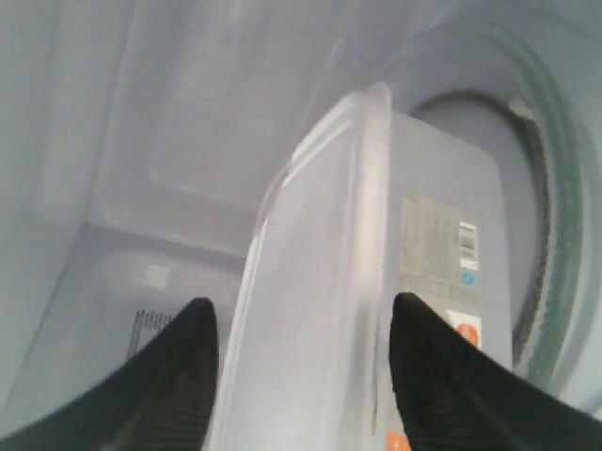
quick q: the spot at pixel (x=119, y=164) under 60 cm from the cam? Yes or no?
Yes.
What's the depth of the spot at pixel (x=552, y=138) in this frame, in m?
0.176 m.
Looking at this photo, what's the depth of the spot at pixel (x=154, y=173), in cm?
37.8 cm.
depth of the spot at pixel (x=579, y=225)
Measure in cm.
15.8 cm.
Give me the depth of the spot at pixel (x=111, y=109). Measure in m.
0.345 m.
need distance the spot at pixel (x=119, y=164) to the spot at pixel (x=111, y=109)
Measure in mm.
46 mm.
